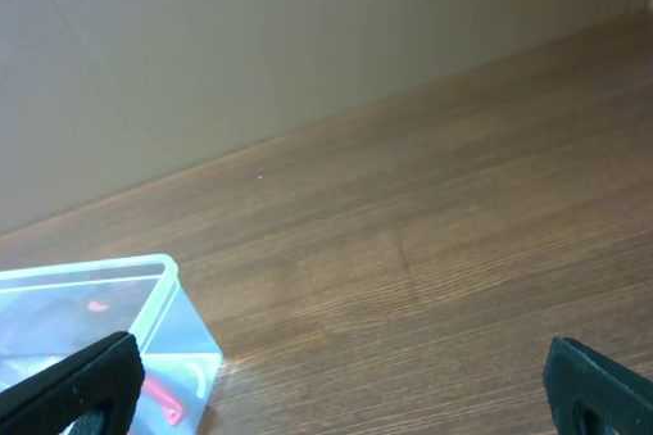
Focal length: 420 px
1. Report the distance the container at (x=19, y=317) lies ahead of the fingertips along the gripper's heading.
In the gripper's forward direction, the gap from the tips to the container at (x=19, y=317) measures 20 cm.
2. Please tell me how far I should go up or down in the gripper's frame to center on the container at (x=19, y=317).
The TCP, moving up or down in gripper coordinates to center on the container at (x=19, y=317), needs to go 16 cm down.
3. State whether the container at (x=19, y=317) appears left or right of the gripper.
In the photo, the container at (x=19, y=317) is found to the left of the gripper.
